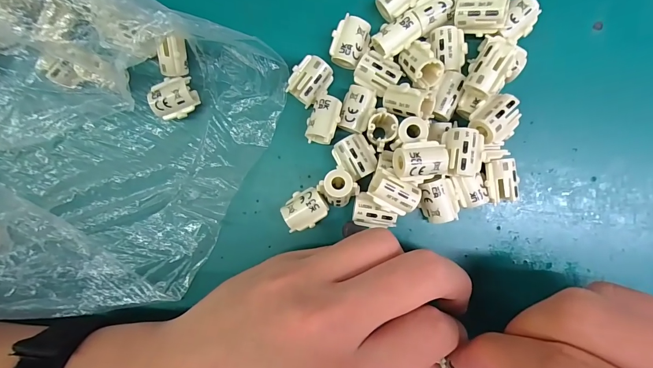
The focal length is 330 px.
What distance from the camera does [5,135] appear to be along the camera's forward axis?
0.179 metres

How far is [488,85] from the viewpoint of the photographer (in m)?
0.148

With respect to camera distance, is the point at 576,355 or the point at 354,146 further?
the point at 354,146

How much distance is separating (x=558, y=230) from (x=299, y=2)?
0.183 m

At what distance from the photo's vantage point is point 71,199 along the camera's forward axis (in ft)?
0.602

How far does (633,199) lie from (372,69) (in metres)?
0.150

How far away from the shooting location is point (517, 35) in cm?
16.1

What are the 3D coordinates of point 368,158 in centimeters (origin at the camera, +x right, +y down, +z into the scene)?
(2.1, -1.3, 16.6)

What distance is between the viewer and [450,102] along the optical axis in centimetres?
16.3

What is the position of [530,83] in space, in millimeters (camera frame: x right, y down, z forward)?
(106, -52, 173)

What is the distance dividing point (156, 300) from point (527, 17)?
0.237 m

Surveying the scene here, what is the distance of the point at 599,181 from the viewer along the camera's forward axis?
172 mm

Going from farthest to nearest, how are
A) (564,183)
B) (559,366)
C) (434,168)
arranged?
1. (564,183)
2. (434,168)
3. (559,366)

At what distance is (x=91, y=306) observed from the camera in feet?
0.604

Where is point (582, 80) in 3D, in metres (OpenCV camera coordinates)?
(0.132, -0.053, 0.171)

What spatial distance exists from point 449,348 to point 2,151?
24.5 centimetres

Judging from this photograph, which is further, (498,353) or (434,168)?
(434,168)

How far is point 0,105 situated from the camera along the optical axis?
17.9 cm

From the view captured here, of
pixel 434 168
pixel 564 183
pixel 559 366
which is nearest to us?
pixel 559 366

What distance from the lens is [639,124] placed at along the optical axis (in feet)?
0.560

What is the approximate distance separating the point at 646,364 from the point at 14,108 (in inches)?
11.68

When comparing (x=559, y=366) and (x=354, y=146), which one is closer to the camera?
(x=559, y=366)

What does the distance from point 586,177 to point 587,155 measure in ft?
0.037
